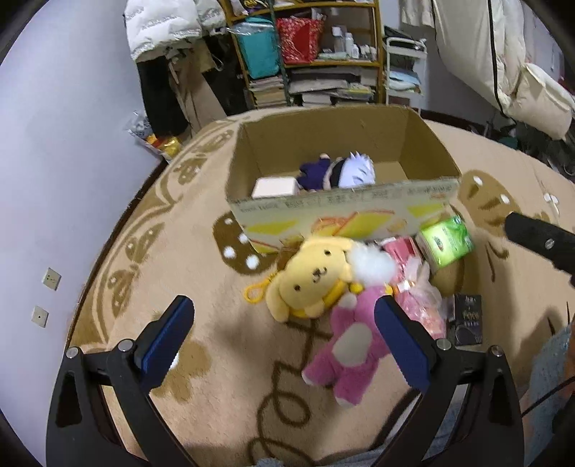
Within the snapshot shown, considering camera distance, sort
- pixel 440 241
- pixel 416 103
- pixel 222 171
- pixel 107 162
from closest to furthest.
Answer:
pixel 440 241 < pixel 222 171 < pixel 107 162 < pixel 416 103

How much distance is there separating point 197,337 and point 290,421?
0.477 ft

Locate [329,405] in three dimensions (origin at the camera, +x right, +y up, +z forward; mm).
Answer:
(46, -174, 172)

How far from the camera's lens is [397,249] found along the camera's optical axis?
0.760 ft

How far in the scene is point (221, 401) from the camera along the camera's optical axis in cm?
18.6

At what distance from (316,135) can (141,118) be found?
108.5cm

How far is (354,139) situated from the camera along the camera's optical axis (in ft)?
0.950

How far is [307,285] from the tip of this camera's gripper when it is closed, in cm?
8.7

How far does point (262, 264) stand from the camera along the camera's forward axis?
278 mm

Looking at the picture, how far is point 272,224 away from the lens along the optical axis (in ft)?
0.732

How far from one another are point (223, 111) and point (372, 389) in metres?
1.228

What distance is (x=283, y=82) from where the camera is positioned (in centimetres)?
87.3

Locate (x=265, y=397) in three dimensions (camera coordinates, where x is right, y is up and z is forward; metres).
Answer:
(-0.020, -0.171, 0.187)

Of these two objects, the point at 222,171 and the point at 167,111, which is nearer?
the point at 222,171

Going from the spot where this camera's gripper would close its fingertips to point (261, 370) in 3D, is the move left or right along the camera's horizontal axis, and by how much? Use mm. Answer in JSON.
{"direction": "left", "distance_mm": 25}

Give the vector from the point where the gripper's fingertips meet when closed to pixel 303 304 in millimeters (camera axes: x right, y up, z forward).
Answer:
(20, -35, 81)

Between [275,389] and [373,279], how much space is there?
0.154 metres

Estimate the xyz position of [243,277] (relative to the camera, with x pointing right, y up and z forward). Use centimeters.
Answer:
(-5.1, -5.4, 27.1)

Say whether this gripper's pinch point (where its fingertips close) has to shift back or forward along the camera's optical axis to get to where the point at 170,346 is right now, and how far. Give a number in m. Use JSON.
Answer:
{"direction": "back", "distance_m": 0.056}

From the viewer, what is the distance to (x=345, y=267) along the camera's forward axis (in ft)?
0.723

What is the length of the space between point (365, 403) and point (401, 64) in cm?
138.4

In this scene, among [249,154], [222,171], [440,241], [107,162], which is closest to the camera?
[440,241]

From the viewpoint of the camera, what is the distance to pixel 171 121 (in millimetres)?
894

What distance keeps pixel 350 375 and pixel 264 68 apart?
3.759 ft

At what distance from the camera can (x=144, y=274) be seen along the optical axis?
0.289m

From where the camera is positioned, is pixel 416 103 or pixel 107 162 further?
pixel 416 103

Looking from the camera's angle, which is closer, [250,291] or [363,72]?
[250,291]
